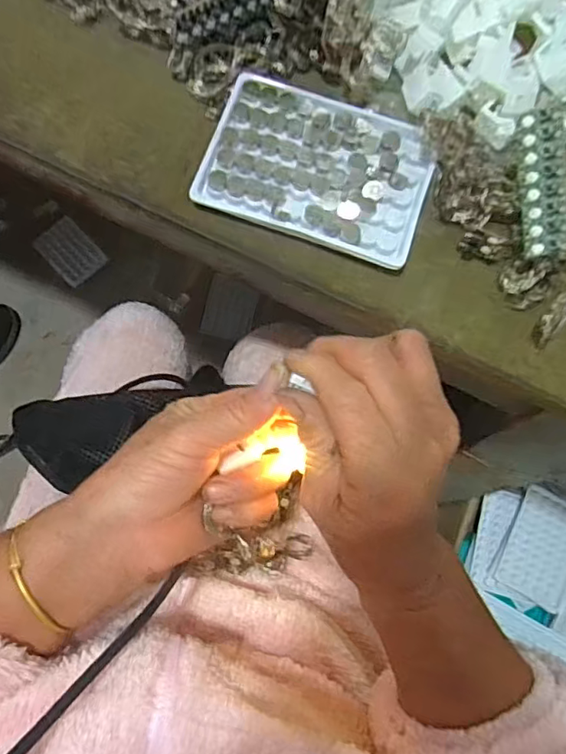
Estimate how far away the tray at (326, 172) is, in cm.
33.4
